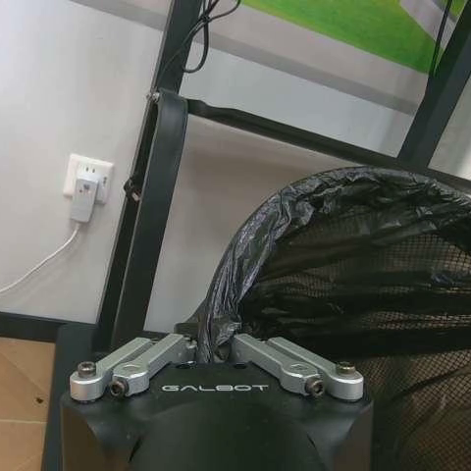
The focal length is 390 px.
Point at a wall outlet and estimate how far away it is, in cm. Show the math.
Location: (81, 167)
Edge pixels: (67, 174), (110, 183)
Size in pixels = √((110 - 67)² + (183 - 174)²) = 44 px
Actual size ≈ 8.5 cm
Distance from the camera = focal length · actual size / size in pixels = 390 · 8.5 / 44 = 75.3 cm
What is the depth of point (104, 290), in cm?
71.7
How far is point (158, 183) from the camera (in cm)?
51.9
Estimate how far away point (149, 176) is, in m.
0.515
